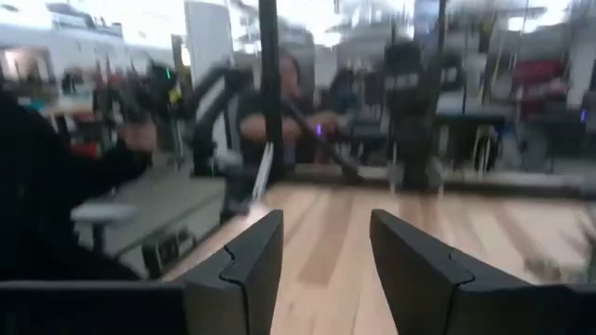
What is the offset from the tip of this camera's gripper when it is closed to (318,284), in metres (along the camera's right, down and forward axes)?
(0.015, 0.139, 0.305)

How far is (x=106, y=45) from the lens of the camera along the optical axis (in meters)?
3.407

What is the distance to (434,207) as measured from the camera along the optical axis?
653 mm

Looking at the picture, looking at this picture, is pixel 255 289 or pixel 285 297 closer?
pixel 255 289

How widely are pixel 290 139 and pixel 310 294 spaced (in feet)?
1.682

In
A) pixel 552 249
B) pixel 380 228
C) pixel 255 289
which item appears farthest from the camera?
pixel 552 249

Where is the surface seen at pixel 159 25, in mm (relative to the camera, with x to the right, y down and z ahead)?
(-1624, -1664, 3480)

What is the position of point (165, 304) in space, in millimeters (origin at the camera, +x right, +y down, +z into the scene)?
(-16, 16, 35)

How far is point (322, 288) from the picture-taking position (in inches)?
15.97

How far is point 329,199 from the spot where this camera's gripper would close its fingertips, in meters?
0.615

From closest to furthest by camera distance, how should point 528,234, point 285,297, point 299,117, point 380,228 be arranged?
point 380,228
point 285,297
point 528,234
point 299,117

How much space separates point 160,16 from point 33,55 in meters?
1.334

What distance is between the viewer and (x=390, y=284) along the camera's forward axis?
0.087m

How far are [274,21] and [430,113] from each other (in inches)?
17.29

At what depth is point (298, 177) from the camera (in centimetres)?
85.6

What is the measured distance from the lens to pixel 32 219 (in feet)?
1.363

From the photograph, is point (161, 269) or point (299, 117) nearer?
point (161, 269)

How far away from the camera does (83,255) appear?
0.475 meters

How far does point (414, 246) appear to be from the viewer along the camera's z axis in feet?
0.247

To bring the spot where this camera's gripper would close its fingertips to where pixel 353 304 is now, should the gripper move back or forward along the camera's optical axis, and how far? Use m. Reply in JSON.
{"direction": "forward", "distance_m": 0.264}

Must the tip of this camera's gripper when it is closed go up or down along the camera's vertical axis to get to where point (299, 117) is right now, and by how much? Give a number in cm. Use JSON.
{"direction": "up", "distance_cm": 15.6}

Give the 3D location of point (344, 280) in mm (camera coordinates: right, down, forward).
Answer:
(61, 154, 420)

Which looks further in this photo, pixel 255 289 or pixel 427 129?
pixel 427 129

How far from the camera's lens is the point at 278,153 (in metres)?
0.841

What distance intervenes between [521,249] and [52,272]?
2.362 feet

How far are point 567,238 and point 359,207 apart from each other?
1.183ft

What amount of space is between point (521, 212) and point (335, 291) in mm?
462
